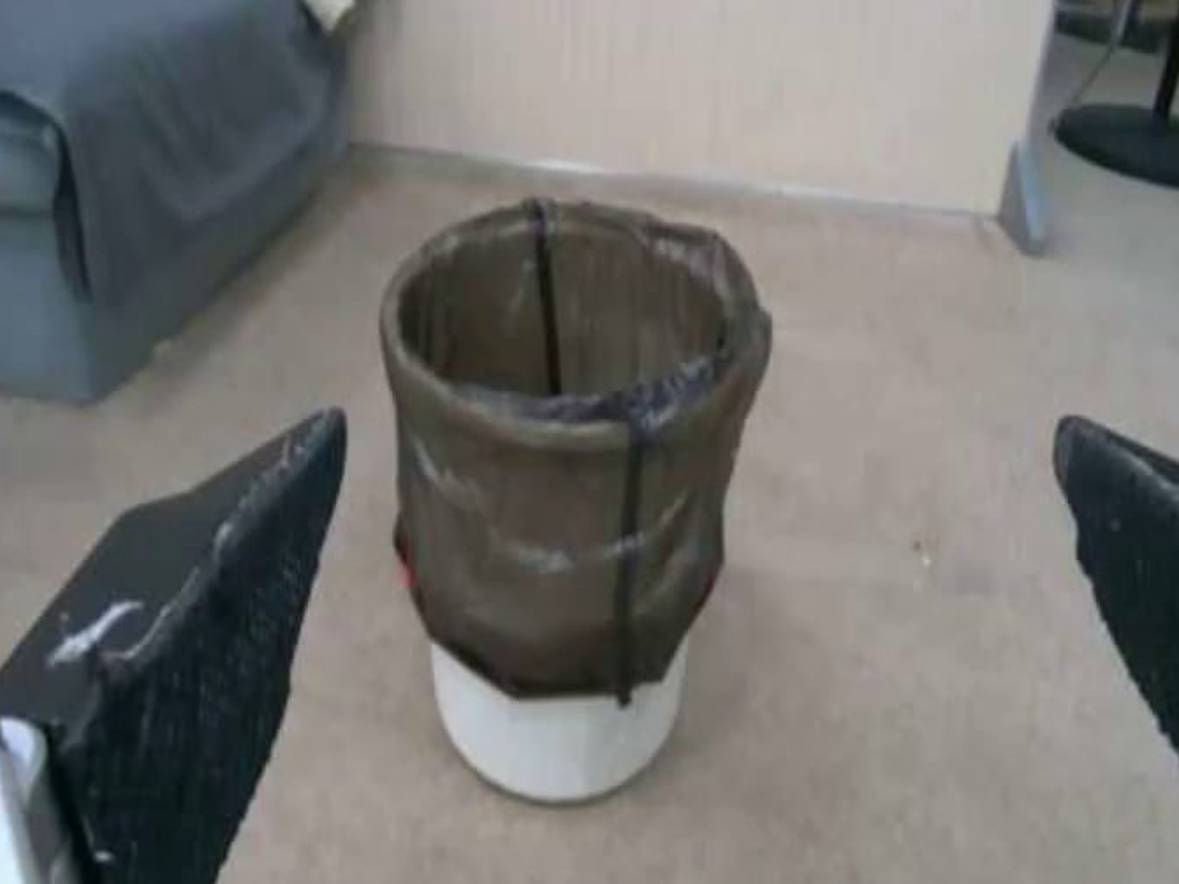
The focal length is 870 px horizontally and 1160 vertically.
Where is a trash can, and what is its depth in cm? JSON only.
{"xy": [563, 488], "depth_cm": 47.8}
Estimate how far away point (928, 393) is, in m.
1.065
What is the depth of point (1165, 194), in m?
1.699
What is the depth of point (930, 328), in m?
1.187
